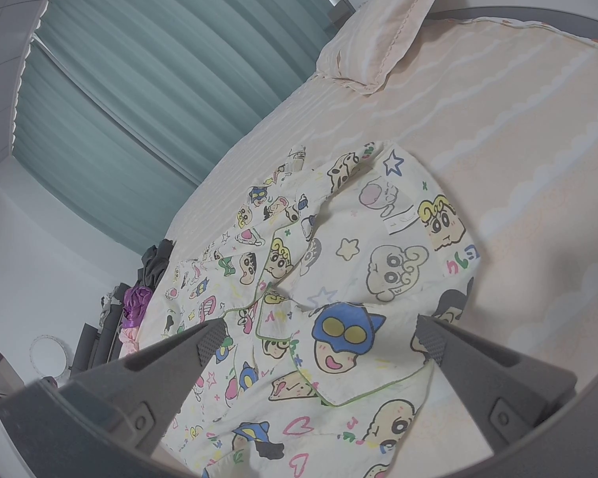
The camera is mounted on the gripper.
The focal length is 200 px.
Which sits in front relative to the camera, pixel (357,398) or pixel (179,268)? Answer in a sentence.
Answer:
Between pixel (357,398) and pixel (179,268), the lens is nearest to pixel (357,398).
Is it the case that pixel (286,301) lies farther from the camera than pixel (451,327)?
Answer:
Yes
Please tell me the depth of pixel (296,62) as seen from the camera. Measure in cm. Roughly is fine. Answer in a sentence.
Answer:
The distance from the camera to pixel (296,62) is 111 centimeters.
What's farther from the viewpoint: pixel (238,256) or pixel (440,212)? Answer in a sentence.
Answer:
Between pixel (238,256) and pixel (440,212), the object deeper in the scene is pixel (238,256).
